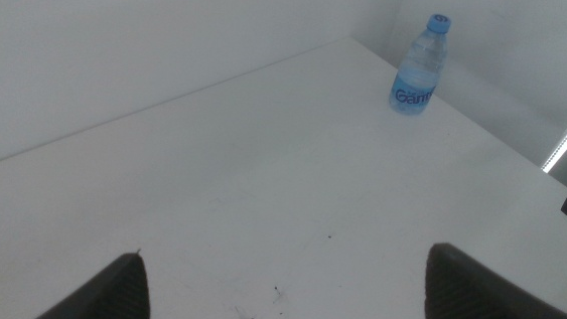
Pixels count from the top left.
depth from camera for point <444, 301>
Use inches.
4.3 in.
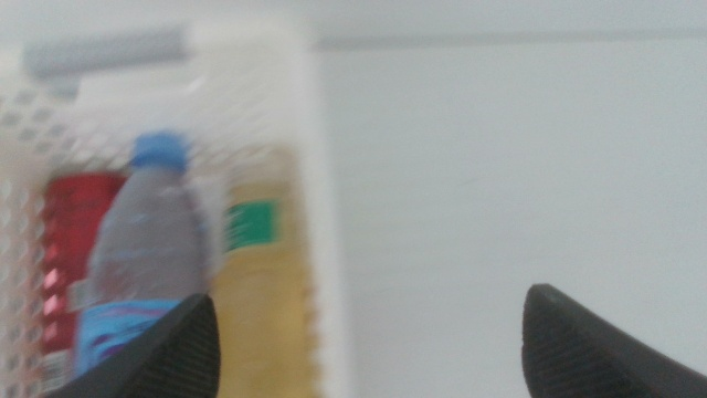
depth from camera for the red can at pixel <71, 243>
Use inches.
12.4 in.
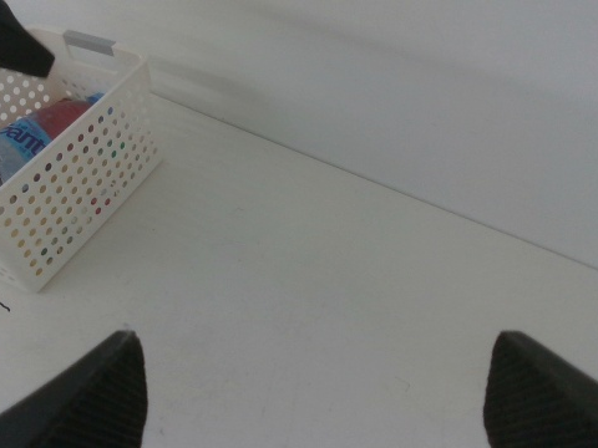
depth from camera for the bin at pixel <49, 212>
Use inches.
21.6 in.
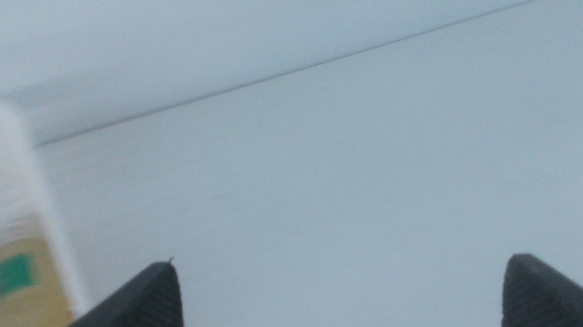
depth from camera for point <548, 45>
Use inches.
24.9 in.
